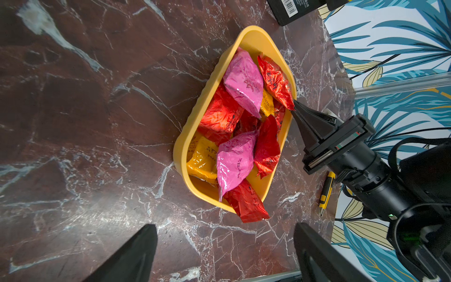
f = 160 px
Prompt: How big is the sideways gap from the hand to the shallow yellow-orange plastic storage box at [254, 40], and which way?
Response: Maybe 4.7 cm to the right.

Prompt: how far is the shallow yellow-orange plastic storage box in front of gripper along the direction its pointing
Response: Close to 22.3 cm.

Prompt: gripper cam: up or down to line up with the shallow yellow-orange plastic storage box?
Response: In the picture, up.

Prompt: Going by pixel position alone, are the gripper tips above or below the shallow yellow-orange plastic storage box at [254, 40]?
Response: In the picture, the gripper tips are below the shallow yellow-orange plastic storage box at [254, 40].

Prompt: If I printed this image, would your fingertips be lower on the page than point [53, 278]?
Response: No.

